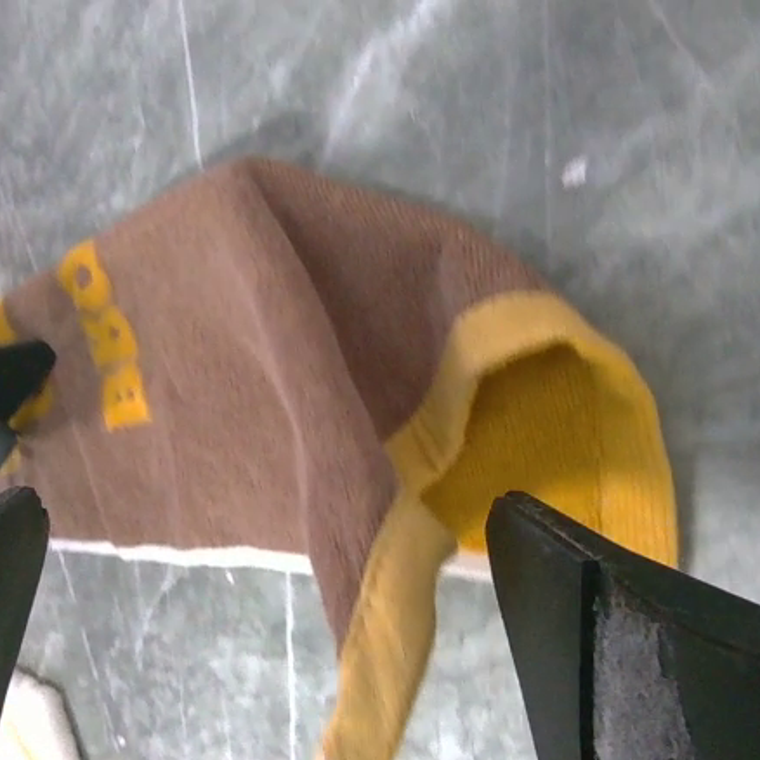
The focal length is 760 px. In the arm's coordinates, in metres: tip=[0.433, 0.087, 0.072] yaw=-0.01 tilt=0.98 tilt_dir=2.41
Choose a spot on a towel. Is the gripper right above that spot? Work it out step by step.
Towel: pixel (328, 377)
Spot straight below the gripper: (415, 455)
Error right in the image ≈ -0.011 m
Error up in the image ≈ 0.020 m
Image right, in the arm's axes = (cos(yaw), sin(yaw)) = (cos(-0.01), sin(-0.01)) = (1.000, -0.010)
Image up, in the arm's axes = (-sin(yaw), cos(yaw)) = (0.010, 1.000)
Move = error right × image right + error up × image up = -0.011 × (1.000, -0.010) + 0.020 × (0.010, 1.000) = (-0.011, 0.020) m
Target = tip + move = (0.433, 0.087) + (-0.011, 0.020) = (0.422, 0.107) m
Distance to move = √((-0.011)² + 0.020²) = 0.023 m
Lined up (within 0.02 m)? 0.023 ≥ 0.02, so no
